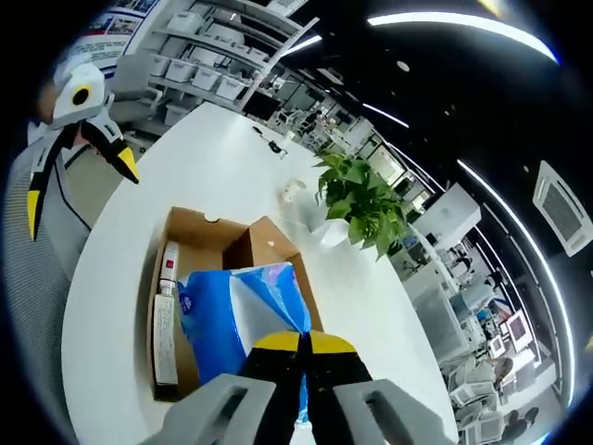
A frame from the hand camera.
- Please determine whether the small white cup seen at 295,190 is closer to the camera than the spot at 371,314.
(A) No
(B) Yes
- (A)
- Is the box seen at 208,236 out past 14 centimetres from the camera?
(A) Yes
(B) No
- (A)
- Can you measure the box seen at 208,236 to the spot at 406,388?
(A) 23.7 centimetres
(B) 69.3 centimetres
(C) 40.5 centimetres
- (B)
